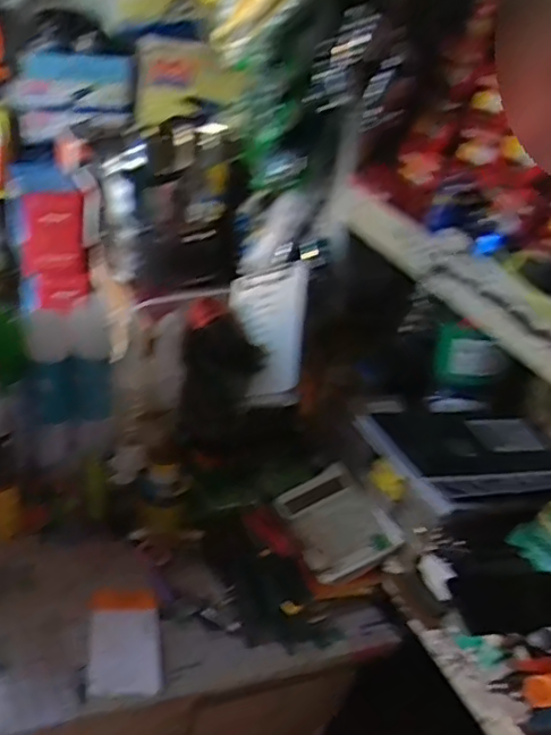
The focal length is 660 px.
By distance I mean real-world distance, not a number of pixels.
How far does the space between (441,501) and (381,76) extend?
53.5 centimetres

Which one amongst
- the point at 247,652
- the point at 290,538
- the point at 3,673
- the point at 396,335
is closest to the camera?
the point at 3,673

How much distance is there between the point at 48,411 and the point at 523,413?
28.49 inches

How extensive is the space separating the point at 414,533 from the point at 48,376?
58.2 centimetres

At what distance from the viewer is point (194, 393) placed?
1.05 metres

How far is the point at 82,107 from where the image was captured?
211.3 cm

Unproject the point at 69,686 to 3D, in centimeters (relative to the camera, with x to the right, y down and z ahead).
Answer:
(-26.5, 41.5, 77.0)

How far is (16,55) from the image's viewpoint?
6.454 feet

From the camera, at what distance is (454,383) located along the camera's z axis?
1.10m

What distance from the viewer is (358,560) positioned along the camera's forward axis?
0.97 metres

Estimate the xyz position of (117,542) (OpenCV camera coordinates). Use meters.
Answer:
(-0.253, 0.282, 0.995)

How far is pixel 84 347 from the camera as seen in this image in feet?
3.24

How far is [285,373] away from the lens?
1.05 metres

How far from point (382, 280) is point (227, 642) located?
60.8cm

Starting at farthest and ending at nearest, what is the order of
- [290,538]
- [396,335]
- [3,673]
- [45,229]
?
[45,229]
[396,335]
[290,538]
[3,673]

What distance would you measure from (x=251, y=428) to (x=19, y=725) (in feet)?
1.90

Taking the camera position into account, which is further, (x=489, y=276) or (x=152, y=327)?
(x=152, y=327)

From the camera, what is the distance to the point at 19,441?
0.92 metres

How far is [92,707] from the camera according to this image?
759mm

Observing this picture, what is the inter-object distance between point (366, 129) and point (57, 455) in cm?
62.7

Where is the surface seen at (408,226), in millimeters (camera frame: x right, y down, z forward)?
(164, -172, 924)

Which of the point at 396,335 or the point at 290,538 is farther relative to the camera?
the point at 396,335

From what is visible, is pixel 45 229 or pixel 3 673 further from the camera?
pixel 45 229
